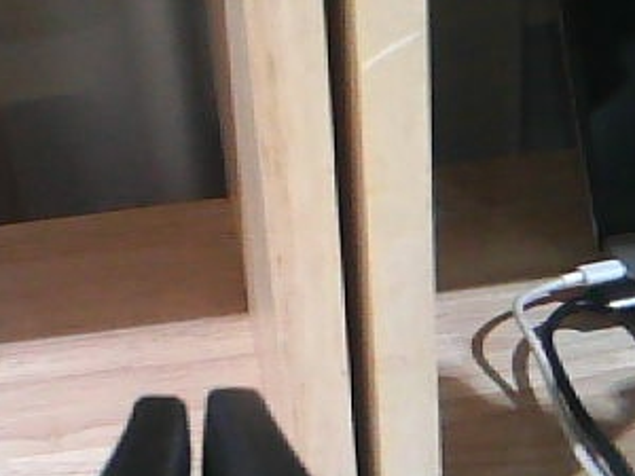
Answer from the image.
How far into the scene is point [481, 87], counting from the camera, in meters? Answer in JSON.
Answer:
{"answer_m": 0.633}
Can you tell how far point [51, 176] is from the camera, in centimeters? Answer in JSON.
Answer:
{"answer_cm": 63.0}
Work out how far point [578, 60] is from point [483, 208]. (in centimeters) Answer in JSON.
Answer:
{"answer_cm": 9.8}
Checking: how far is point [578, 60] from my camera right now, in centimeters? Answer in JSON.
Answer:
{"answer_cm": 48.2}
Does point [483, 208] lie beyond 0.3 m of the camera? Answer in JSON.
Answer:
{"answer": true}
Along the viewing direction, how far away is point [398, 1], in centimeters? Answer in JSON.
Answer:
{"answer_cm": 23.8}
